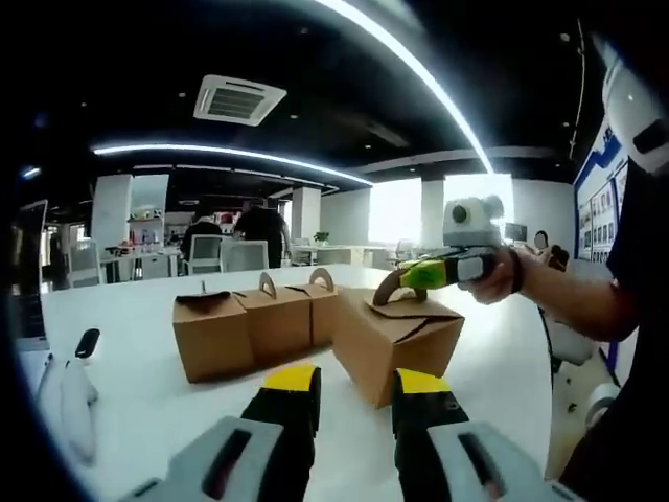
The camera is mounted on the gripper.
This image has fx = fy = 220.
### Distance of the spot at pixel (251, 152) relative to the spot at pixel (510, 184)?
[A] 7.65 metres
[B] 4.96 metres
B

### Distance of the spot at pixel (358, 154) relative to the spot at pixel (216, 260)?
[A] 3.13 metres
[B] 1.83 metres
A

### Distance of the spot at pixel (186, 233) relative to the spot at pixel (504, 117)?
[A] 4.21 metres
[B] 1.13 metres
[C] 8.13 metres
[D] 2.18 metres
A

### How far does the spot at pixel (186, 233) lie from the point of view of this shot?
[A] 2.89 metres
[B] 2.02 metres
B

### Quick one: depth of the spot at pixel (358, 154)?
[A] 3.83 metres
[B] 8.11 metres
A

